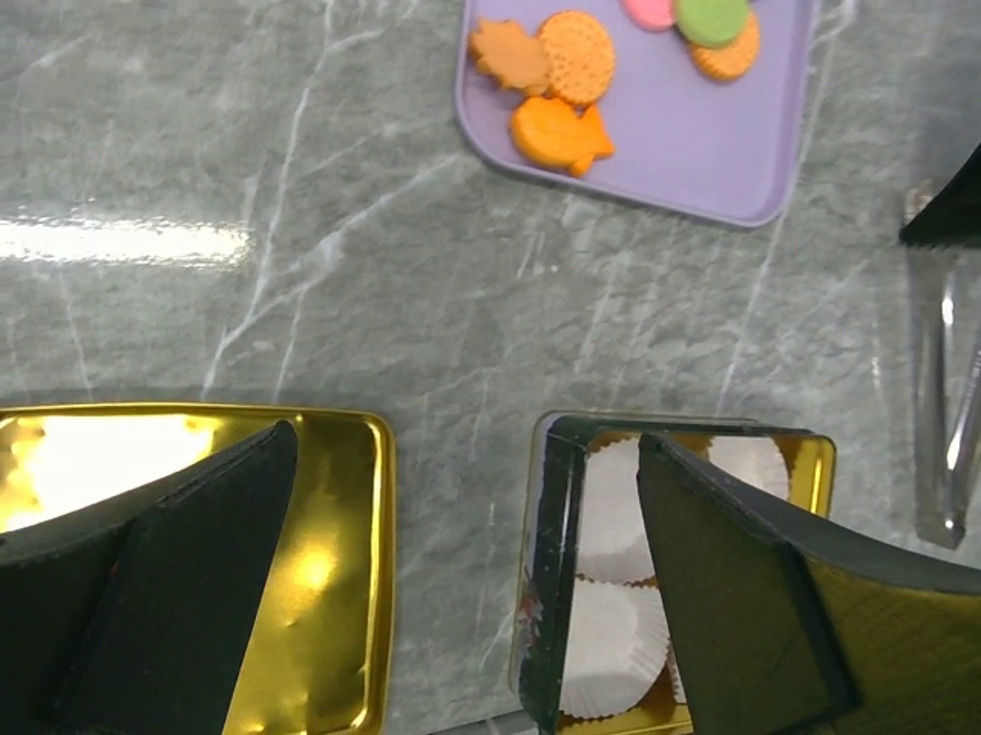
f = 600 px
1. How deep is the purple tray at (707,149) relative to the fingertips, in the gripper's pointing direction? In m, please. Just the number.
0.253
2. What lateral correction lines the TCP up with the purple tray? In m, please. Just the number. Count right as positive.
+0.135
